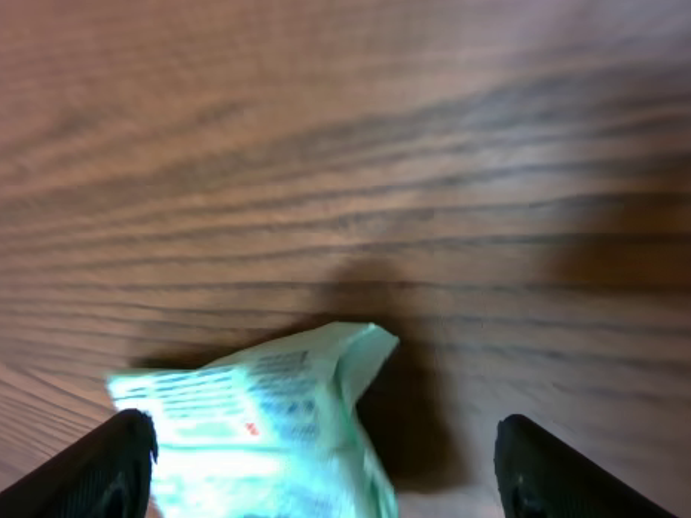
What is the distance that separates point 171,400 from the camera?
16.7 centimetres

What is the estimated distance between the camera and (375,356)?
0.139 metres

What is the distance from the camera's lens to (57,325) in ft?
0.698

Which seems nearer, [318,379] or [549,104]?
[549,104]

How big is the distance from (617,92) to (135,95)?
0.456 ft

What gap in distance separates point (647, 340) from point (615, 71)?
0.199 feet

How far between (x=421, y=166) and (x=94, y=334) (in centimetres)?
16.0

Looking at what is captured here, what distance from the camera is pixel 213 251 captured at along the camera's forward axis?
0.161 m

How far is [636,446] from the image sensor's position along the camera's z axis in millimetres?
120

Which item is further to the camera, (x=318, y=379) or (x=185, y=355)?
(x=185, y=355)

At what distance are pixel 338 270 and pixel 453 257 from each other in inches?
1.36

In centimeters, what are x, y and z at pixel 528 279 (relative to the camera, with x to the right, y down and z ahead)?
(4.5, 0.5, 12.0)

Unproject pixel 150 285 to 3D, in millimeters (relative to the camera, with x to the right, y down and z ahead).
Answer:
(-73, 10, 179)

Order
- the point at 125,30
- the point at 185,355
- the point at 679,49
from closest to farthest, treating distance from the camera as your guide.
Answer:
the point at 679,49, the point at 125,30, the point at 185,355

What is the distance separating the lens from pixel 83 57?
16.2 centimetres

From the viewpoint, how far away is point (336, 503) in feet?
0.451

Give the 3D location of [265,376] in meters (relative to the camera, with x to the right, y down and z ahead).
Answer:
(-0.023, 0.034, 0.140)

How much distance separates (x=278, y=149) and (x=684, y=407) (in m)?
0.122

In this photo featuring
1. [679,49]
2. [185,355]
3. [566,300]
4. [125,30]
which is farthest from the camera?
[185,355]

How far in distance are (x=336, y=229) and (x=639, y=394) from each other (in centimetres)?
8.7

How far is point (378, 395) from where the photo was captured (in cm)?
14.9

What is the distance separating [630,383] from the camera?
0.382 ft

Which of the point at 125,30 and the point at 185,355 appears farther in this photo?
the point at 185,355
